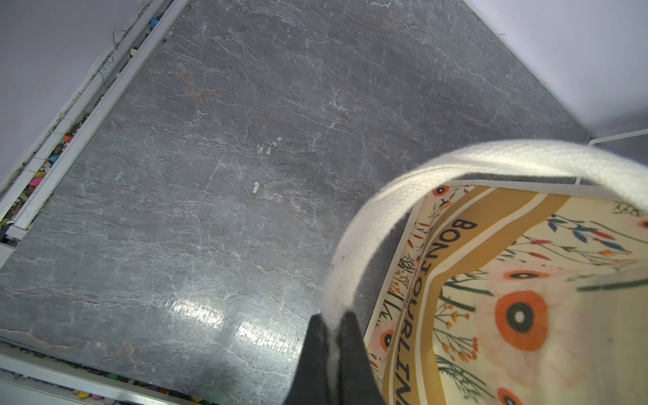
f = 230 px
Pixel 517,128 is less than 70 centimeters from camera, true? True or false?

true

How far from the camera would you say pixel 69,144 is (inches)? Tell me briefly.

The estimated depth of pixel 69,144 from the camera is 9.4 inches.

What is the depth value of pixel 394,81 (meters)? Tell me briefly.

Pixel 394,81 lies at roughly 0.368 meters from the camera.

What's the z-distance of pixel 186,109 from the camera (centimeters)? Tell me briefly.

Pixel 186,109 sits 27.2 centimeters from the camera.

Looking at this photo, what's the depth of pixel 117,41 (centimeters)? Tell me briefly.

The distance between the lens and pixel 117,41 is 27.5 centimeters.

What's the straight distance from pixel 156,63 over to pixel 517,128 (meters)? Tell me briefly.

The direct distance between pixel 156,63 and pixel 517,128 works out to 0.610 meters.

